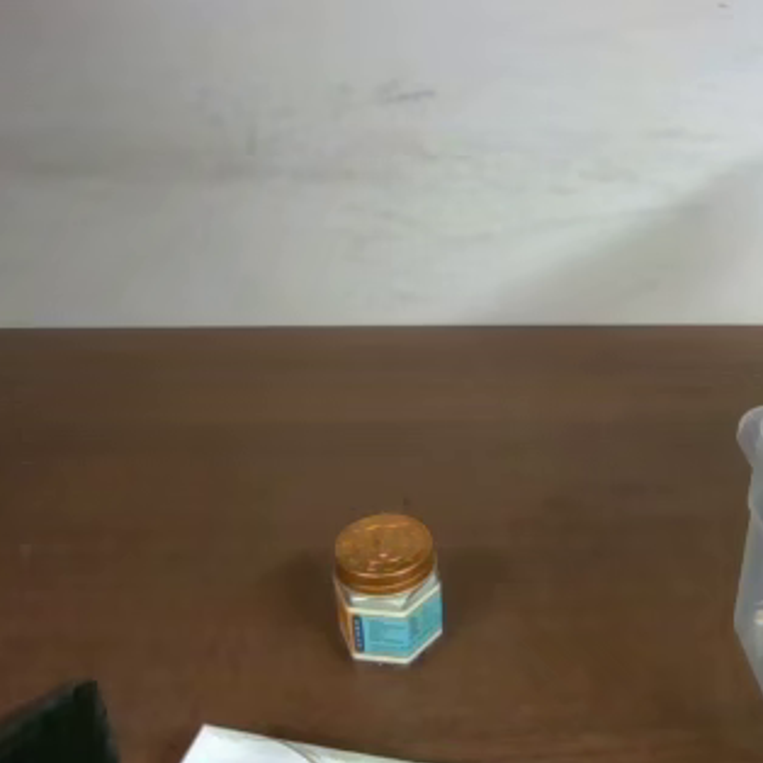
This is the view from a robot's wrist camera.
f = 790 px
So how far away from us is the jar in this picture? About 30.9 centimetres.
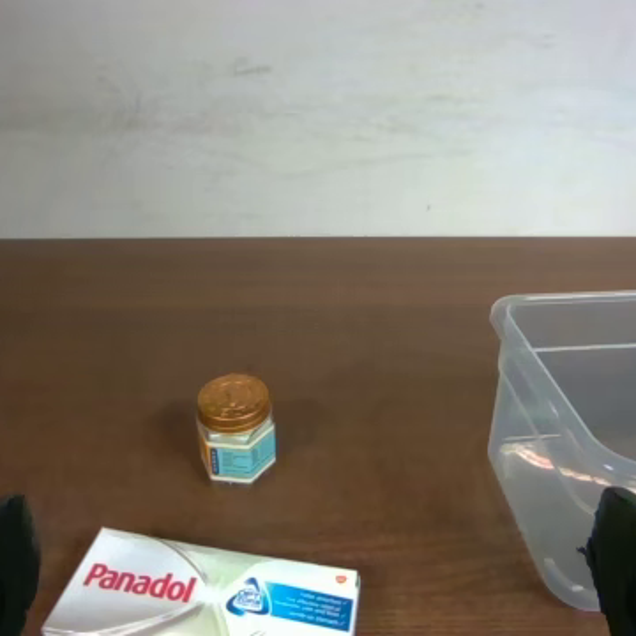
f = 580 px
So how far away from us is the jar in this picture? About 30.8 centimetres.
